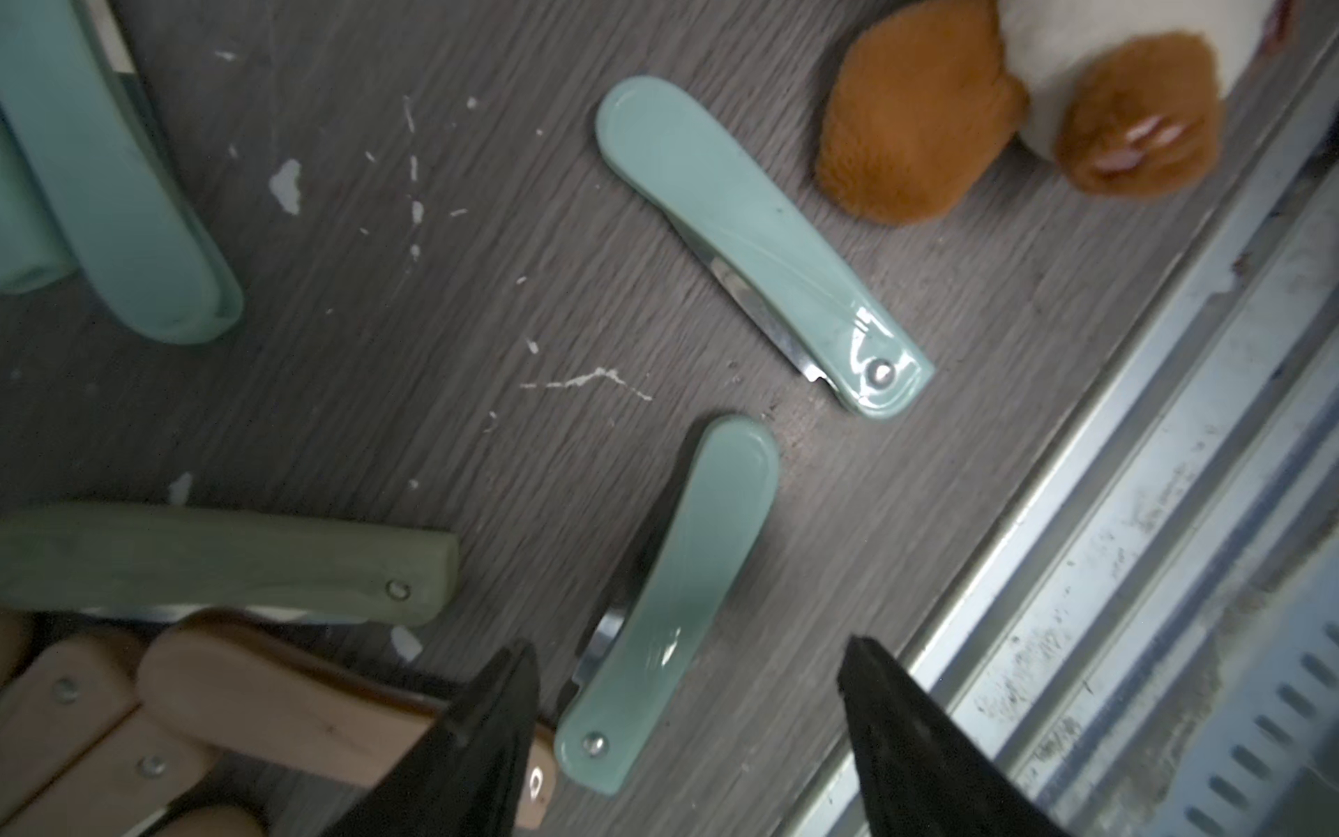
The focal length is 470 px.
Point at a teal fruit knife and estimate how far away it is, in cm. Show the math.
Pixel: (673, 573)
Opposite edges: (571, 778), (763, 426)
Span in the image = √((763 − 571)² + (778 − 426)²) = 401 px
Physical span ≈ 10.1 cm
Distance = focal length × physical span / span in the image = 470 × 10.1 / 401 = 11.8 cm
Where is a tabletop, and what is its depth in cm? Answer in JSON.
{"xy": [346, 406], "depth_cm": 11.1}
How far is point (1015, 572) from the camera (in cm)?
13.3
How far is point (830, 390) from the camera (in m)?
0.123
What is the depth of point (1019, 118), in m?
0.105
